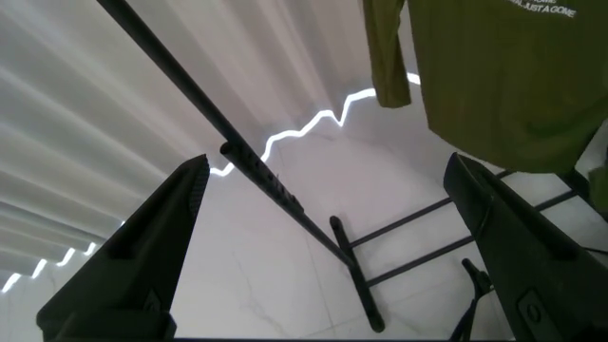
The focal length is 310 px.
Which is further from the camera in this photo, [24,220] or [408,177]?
[24,220]

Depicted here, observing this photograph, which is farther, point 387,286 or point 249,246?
point 249,246

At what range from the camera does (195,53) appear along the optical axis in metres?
1.03

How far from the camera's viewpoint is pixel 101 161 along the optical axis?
121.9 cm

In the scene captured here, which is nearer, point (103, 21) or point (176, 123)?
point (103, 21)

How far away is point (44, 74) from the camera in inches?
36.35

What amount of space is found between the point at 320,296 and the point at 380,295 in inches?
7.83

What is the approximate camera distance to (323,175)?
1.27 meters

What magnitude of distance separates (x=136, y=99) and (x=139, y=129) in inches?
5.77

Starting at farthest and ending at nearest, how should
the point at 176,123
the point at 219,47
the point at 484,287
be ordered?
the point at 176,123
the point at 219,47
the point at 484,287

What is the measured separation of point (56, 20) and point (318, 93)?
88.4cm

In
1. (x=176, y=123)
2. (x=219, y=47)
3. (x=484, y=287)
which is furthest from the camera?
(x=176, y=123)

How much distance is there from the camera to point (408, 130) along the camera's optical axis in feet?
3.99

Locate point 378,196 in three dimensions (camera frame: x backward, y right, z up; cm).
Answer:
(-112.7, 28.5, -8.4)

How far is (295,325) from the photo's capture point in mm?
1017

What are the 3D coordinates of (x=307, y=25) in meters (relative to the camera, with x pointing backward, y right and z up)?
(-1.068, 0.023, 0.519)

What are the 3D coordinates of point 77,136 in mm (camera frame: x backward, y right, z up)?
(-1111, -816, 136)

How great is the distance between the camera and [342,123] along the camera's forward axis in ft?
4.47

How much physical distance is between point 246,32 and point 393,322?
103.4 cm

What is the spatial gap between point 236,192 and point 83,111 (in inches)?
25.52

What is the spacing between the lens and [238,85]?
118.1 centimetres

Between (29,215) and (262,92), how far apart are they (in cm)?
110.5

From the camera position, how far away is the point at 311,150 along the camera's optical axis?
4.434 ft
